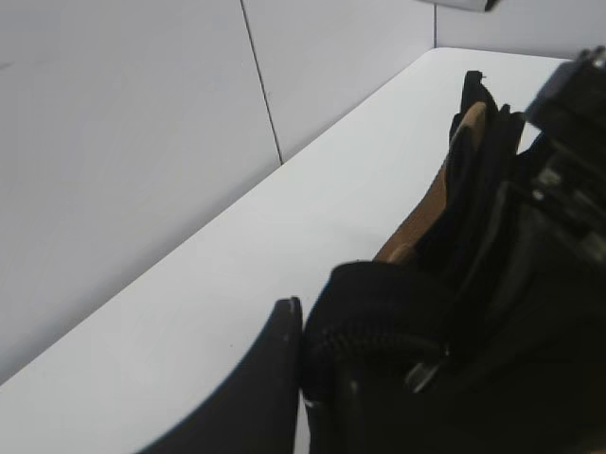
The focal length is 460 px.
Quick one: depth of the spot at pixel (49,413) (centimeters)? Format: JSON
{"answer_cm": 36.7}
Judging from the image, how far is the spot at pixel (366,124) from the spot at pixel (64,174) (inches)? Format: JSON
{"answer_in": 15.7}
